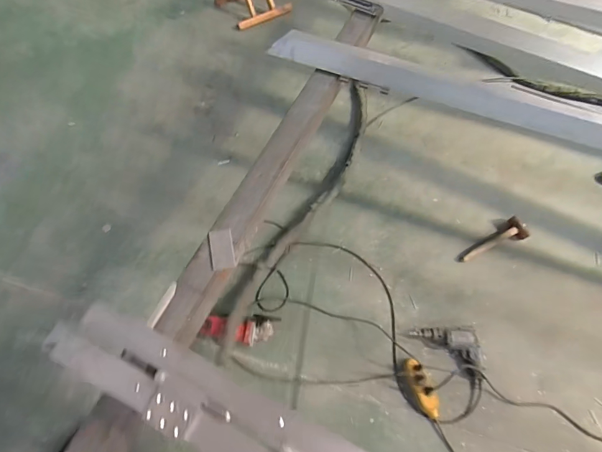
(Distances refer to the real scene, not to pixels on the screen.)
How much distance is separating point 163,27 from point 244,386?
160.4 cm

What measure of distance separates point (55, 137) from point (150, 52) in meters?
0.567

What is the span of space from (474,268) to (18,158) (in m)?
1.693

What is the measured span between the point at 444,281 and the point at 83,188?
51.75 inches

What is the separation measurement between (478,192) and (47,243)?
5.100ft

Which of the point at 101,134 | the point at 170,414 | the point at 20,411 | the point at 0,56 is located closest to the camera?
the point at 170,414

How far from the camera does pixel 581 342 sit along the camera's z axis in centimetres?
118.6

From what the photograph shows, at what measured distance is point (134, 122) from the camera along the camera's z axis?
4.917 feet

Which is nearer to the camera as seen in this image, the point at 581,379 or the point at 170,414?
the point at 170,414

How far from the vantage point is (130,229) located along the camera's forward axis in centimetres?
134.0

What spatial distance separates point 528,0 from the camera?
5.742 feet

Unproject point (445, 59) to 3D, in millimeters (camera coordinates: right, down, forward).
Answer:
(674, -776, 1750)

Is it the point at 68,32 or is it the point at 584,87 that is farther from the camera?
the point at 68,32

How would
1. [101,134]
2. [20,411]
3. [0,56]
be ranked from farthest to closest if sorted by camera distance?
[0,56] > [101,134] > [20,411]

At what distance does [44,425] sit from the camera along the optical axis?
1.029m

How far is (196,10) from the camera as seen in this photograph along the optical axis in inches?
70.83

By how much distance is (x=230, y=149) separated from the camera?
4.787 feet

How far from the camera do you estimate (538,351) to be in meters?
1.189

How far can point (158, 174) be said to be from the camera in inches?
55.89

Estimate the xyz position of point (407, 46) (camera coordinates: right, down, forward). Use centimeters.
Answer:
(49.3, -83.5, 174.6)

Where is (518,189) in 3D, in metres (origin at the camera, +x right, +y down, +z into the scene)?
(0.838, -0.140, 1.442)

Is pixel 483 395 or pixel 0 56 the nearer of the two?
pixel 483 395

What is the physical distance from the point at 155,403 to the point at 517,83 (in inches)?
72.60
